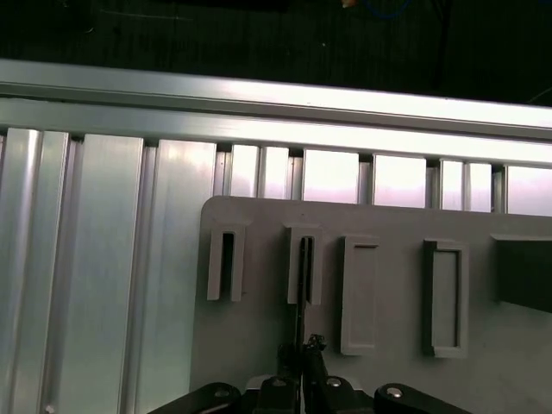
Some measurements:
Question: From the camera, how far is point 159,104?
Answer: 18.8cm

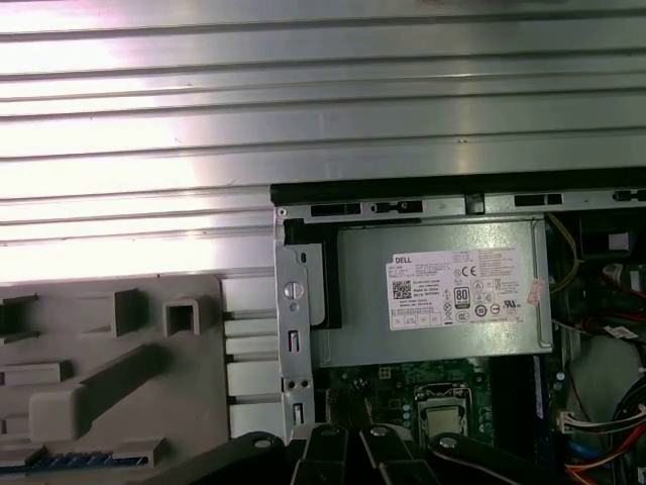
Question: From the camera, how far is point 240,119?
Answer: 38.4cm

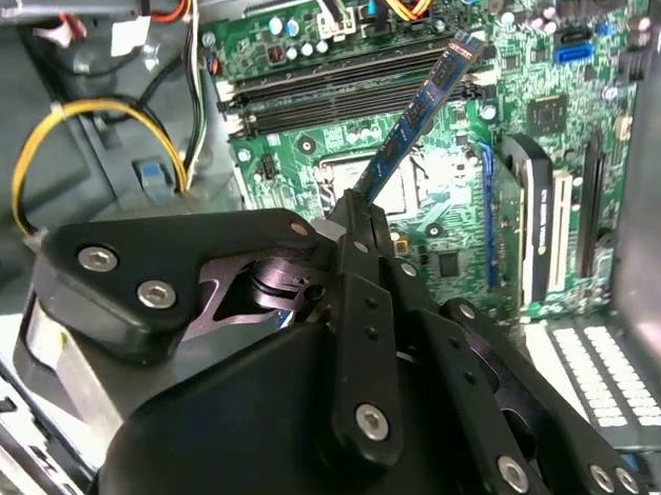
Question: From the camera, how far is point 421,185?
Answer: 27.6cm

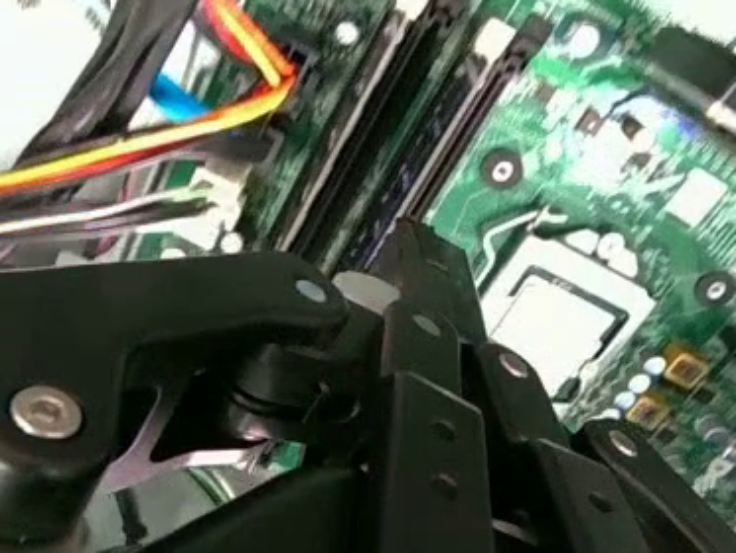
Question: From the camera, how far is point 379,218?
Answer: 21.7cm

